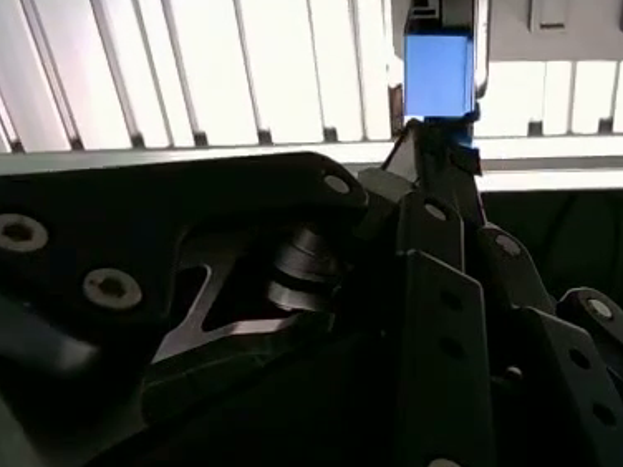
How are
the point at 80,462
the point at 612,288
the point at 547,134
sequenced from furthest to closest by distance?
the point at 612,288
the point at 547,134
the point at 80,462

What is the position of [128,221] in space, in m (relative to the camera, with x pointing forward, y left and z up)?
(0.086, 0.023, 0.002)

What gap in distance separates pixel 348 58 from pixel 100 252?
30.4 centimetres

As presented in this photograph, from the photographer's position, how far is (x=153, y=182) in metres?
0.094

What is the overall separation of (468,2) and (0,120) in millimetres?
332

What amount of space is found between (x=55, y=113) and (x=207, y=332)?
350 millimetres

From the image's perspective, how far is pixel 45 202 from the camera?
8.2 cm

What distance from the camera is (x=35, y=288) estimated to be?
71 millimetres

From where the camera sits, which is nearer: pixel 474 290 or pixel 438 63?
pixel 474 290

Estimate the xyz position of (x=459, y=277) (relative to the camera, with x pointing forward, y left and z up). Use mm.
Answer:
(100, -23, -7)

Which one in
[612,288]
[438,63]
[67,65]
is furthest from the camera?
[612,288]

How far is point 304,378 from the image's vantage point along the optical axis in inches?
3.19

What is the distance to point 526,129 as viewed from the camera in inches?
14.44

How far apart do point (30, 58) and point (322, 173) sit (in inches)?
13.25

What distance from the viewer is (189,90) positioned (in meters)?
0.391

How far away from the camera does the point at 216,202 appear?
97mm

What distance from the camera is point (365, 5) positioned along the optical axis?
345mm

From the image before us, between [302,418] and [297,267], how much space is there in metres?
0.038

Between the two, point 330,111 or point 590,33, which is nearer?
point 590,33

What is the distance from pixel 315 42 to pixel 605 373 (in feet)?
0.990

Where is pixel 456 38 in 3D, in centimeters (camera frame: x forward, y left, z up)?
(19.0, -4.3, 5.8)

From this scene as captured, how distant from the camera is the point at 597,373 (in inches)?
3.50
